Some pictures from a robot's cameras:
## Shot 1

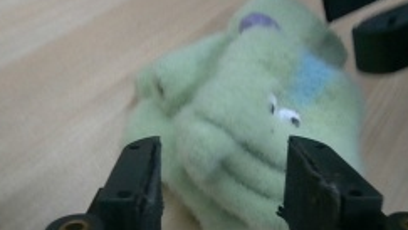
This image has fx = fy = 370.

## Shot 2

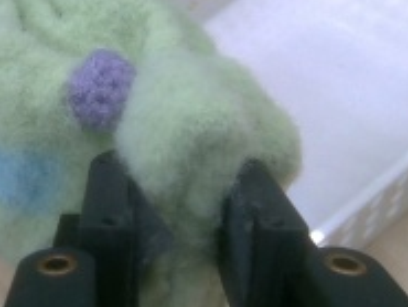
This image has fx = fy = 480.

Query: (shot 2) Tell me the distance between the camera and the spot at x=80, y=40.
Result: 9.9 centimetres
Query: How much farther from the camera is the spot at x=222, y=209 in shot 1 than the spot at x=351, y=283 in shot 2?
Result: 6.7 centimetres
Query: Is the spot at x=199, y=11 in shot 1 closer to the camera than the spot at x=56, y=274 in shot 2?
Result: no
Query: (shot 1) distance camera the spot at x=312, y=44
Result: 15.6 centimetres
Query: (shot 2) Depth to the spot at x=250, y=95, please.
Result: 9.4 centimetres
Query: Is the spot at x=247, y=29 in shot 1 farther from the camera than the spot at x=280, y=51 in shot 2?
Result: no
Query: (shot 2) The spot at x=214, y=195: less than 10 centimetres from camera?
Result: yes
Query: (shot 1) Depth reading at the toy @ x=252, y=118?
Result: 12.6 centimetres
